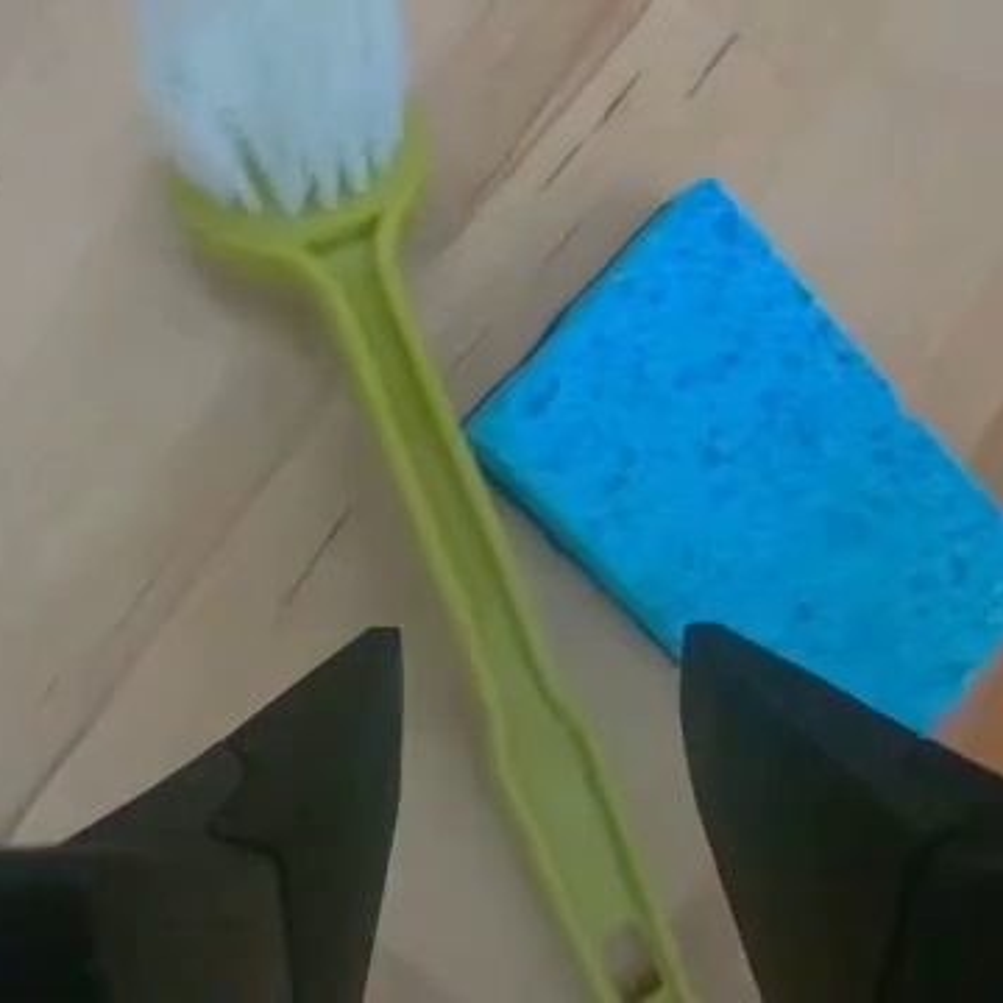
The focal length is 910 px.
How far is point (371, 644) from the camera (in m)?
0.096
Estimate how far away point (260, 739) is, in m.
0.073
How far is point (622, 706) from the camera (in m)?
0.169
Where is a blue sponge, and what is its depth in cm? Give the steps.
Position in the image: (697, 433)
Endpoints: (642, 622), (883, 381)
Size in the image = √((883 − 642)² + (622 − 381)²) = 341 px
Actual size ≈ 6.2 cm
Depth = focal length × actual size ÷ size in the image = 910 × 6.2 ÷ 341 = 16.5 cm
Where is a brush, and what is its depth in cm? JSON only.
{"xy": [277, 73], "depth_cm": 11.8}
